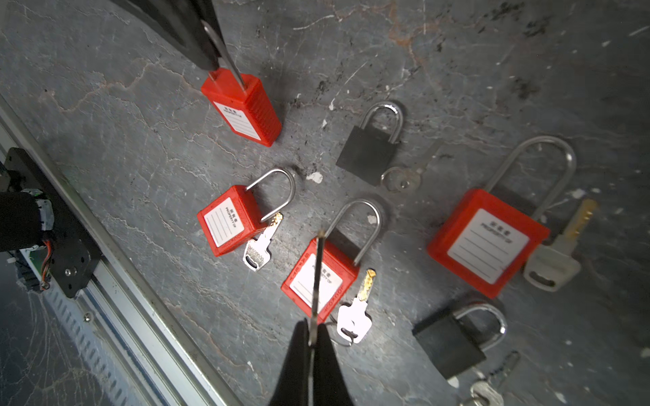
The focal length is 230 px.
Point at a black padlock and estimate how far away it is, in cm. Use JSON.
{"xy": [371, 147], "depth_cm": 15.2}
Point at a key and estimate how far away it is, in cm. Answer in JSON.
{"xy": [256, 252], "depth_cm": 19.4}
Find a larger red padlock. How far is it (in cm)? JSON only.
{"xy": [339, 271], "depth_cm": 15.3}
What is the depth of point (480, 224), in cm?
12.7
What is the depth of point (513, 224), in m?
0.122
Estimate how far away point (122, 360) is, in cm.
25.1
